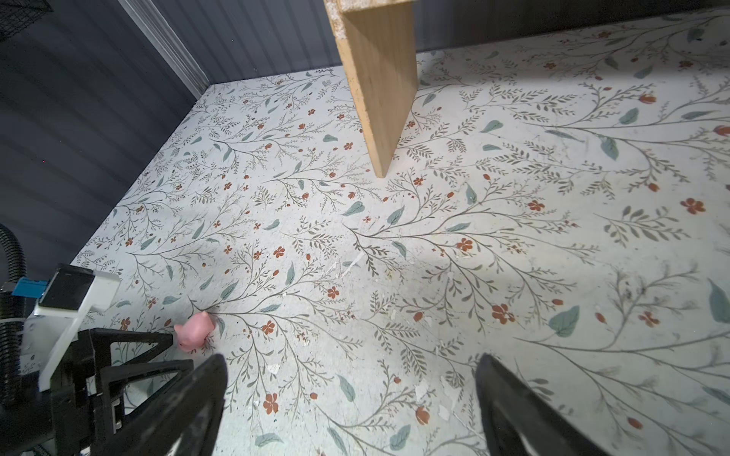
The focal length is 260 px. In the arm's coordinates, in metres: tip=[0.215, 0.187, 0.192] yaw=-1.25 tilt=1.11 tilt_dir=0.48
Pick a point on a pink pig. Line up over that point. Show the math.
Pink pig: at (194, 331)
Where the gripper would land: (407, 395)
Offset right in the image ≈ -0.246 m
Offset up in the image ≈ 0.066 m
Image right, in the arm's axes = (cos(yaw), sin(yaw)) = (cos(-1.25), sin(-1.25)) = (0.315, -0.949)
Image up, in the arm's axes = (-sin(yaw), cos(yaw)) = (0.949, 0.315)
Move = offset right × image right + offset up × image up = -0.246 × (0.315, -0.949) + 0.066 × (0.949, 0.315) = (-0.015, 0.254) m
Target = tip + move = (0.215, 0.187) + (-0.015, 0.254) = (0.200, 0.441) m
Distance to move = √((-0.015)² + 0.254²) = 0.254 m
Lined up before the move (within 0.02 m)? 0.254 ≥ 0.02, so no
